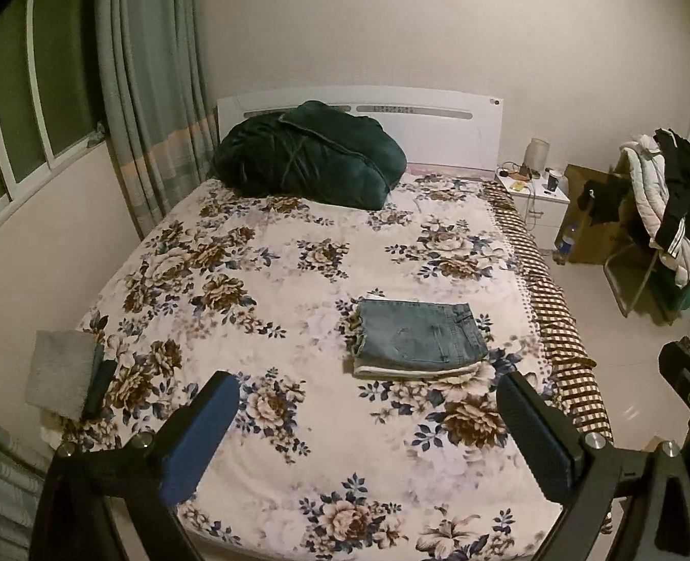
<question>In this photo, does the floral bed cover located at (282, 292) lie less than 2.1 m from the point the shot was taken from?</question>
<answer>yes</answer>
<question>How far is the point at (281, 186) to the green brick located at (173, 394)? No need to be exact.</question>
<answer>not in this picture</answer>
